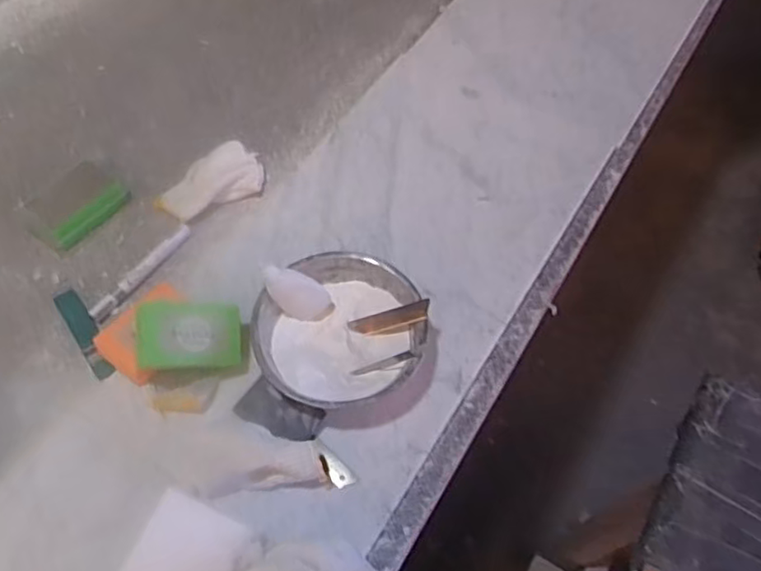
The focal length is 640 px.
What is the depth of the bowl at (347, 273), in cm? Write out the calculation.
Edge pixels: (251, 330), (426, 330)
Real span ~ 17.3 cm
Apparent span = 426 - 251 = 175 px
Distance from the camera = focal length * real span / apparent span = 640 * 17.3 / 175 = 63.3 cm
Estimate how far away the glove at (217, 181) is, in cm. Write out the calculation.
Edge pixels: (158, 204), (261, 163)
Real span ~ 12.8 cm
Apparent span = sqrt((261 - 158)**2 + (204 - 163)**2) = 111 px
Distance from the camera = focal length * real span / apparent span = 640 * 12.8 / 111 = 73.8 cm
